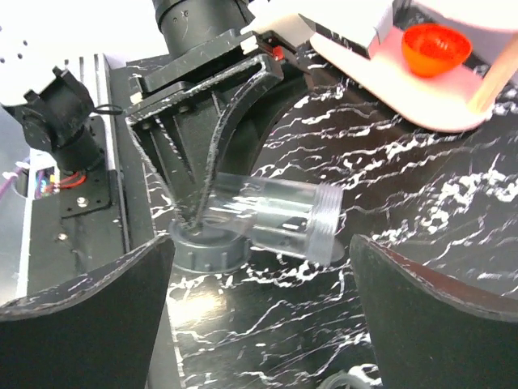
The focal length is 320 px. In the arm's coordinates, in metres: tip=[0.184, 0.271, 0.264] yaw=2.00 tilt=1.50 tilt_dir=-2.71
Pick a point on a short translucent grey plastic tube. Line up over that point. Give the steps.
Short translucent grey plastic tube: at (288, 218)
Going straight down, the gripper lands at: (263, 347)
Error right in the image ~ 0.018 m
Error up in the image ~ 0.036 m
Image right, in the arm's axes = (cos(yaw), sin(yaw)) = (cos(2.00), sin(2.00)) = (-0.416, 0.909)
Image up, in the arm's axes = (-sin(yaw), cos(yaw)) = (-0.909, -0.416)
Move = error right * image right + error up * image up = 0.018 * (-0.416, 0.909) + 0.036 * (-0.909, -0.416) = (-0.040, 0.001) m
New position = tip + move = (0.184, 0.271) + (-0.040, 0.001) = (0.144, 0.272) m
Distance to move = sqrt((-0.040)**2 + 0.001**2) = 0.040 m
Already lined up (within 0.02 m)? 0.040 >= 0.02, so no
